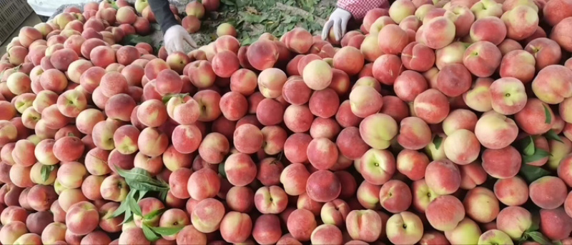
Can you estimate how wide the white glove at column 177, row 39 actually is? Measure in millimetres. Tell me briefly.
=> Looks like 99 mm.
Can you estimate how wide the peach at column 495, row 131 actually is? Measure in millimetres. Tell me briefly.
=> Looks like 73 mm.
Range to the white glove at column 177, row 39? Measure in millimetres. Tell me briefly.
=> 1496 mm from the camera.
